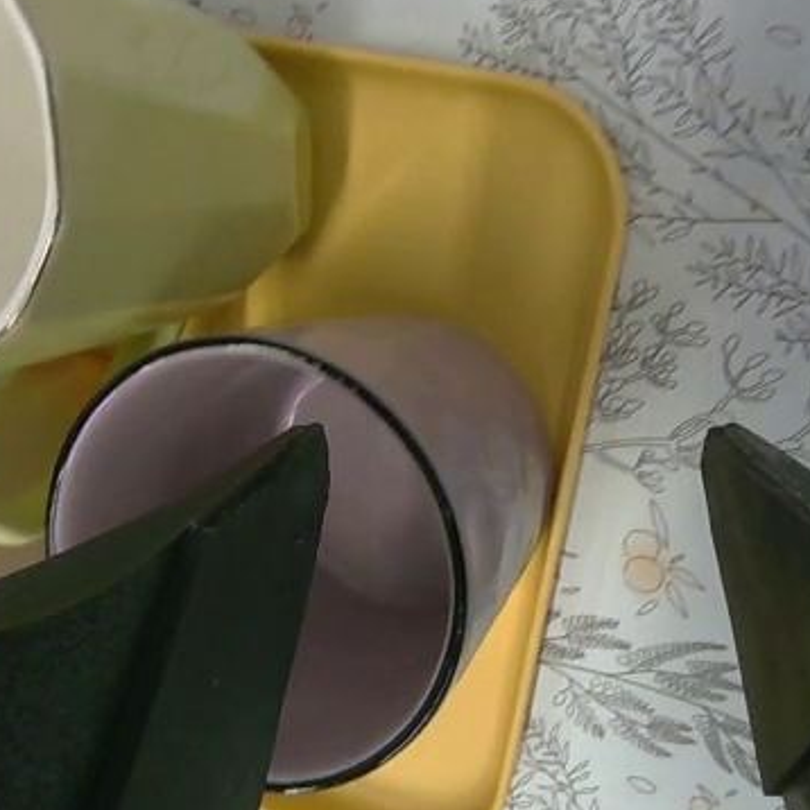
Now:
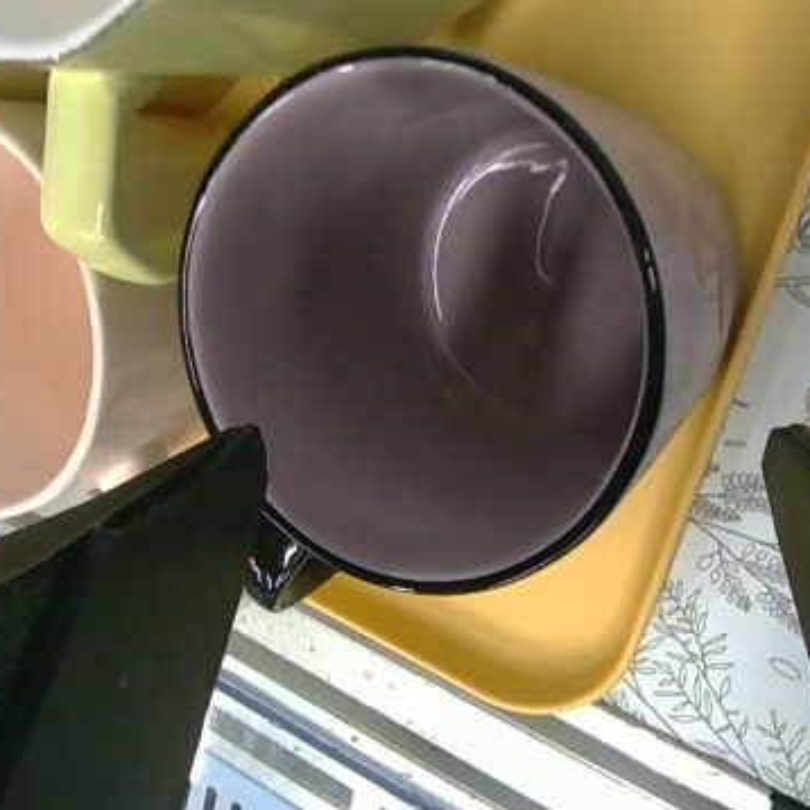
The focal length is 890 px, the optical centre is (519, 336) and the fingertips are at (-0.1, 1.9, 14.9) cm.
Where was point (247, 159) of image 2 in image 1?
[96, 436]
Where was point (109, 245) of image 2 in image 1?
out of view
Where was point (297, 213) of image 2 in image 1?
[144, 467]
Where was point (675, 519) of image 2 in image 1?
[525, 666]
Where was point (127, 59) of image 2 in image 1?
out of view
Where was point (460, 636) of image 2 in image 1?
[357, 803]
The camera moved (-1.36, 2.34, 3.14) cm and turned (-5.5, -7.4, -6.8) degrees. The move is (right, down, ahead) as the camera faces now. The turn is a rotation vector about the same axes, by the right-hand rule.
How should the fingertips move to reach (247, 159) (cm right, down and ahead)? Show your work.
Same point in image 1: (96, 436)
Lens distortion: small
Corrected for the turn = (96, 436) rotated by (5.5, 7.4, 6.8) degrees = (227, 306)
Parallax in y = 306 - 159 = 147 px
Pixels from centre = 306 - 336 = -30 px
Depth = (focal length × move down - pixels from centre × move ahead) / parallax = (890 × 2.34 - (-30) × 3.14) / 147 = (2082.6 - (-94.2)) / 147 = 2176.8 / 147 = 14.8 cm
Right of the camera = (x - centre x) × depth / focal length = (247 - 519) × 14.8 / 890 = -4.5 cm
Down from the camera = (y - centre y) × depth / focal length = (159 - 336) × 14.8 / 890 = -2.9 cm
Offset = (right, down, depth) - fingertips = (-4.5, -2.9, 14.8) - (-0.1, 1.9, 14.9) = (-4.4, -4.8, -0.1) cm
Would closing now pinch that exact spot? no
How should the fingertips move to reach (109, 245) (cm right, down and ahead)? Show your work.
Same point in image 1: out of view, so can't triangulate
Depth ≈ 15.5 cm
Right of the camera = (x - centre x) × depth / focal length = (109 - 519) × 15.5 / 890 = -7.1 cm
Down from the camera = (y - centre y) × depth / focal length = (245 - 336) × 15.5 / 890 = -1.6 cm
Offset = (right, down, depth) - fingertips = (-7.1, -1.6, 15.5) - (-0.1, 1.9, 14.9) = (-7.0, -3.5, 0.6) cm
Would closing now pinch that exact spot? no
